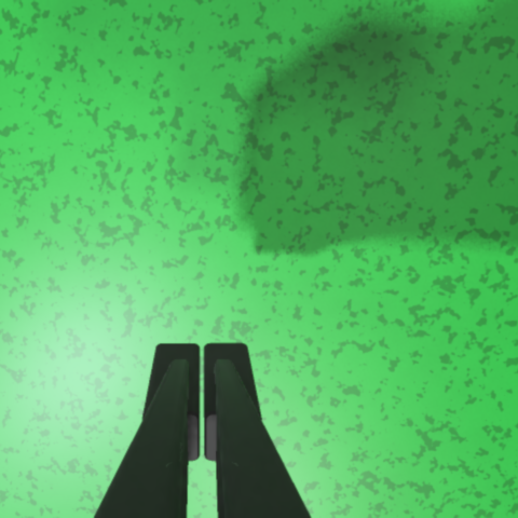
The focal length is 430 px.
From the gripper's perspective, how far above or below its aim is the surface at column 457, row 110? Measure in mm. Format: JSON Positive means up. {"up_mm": 61}
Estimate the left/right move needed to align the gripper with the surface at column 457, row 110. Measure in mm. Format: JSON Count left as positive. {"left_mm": -85}
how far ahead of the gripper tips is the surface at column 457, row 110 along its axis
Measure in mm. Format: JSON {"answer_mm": 55}
